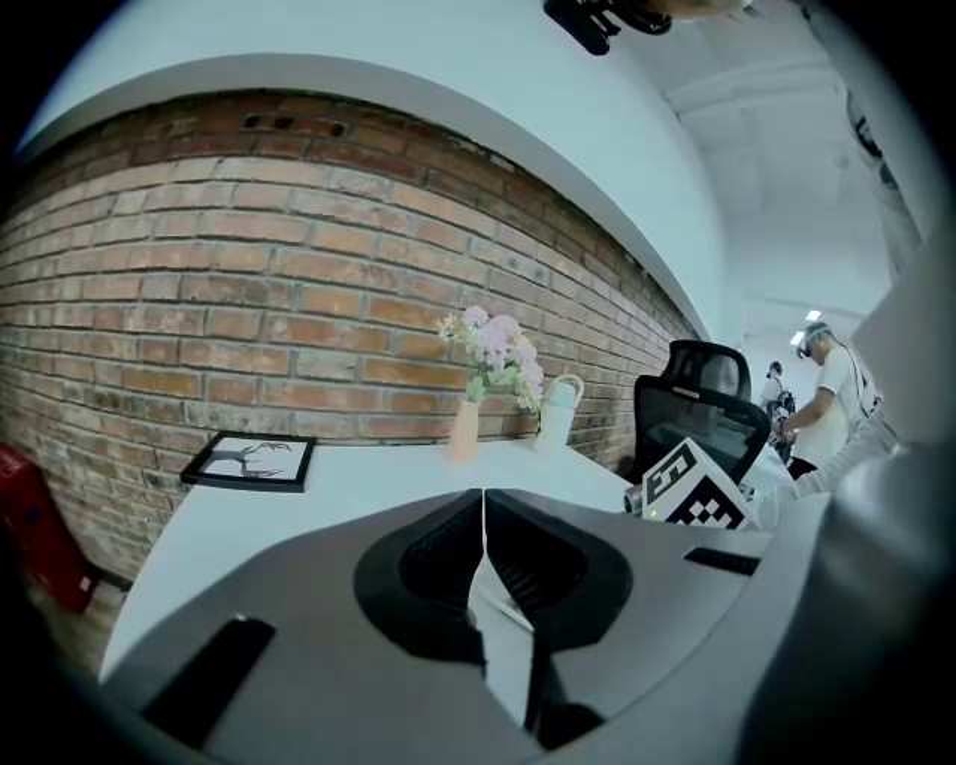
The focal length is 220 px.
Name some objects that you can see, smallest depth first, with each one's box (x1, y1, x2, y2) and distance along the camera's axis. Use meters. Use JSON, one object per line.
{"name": "pink flower bouquet", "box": [438, 306, 544, 411], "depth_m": 0.330}
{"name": "pink vase", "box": [448, 399, 479, 463], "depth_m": 0.432}
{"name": "white watering can", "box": [535, 374, 584, 454], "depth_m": 0.518}

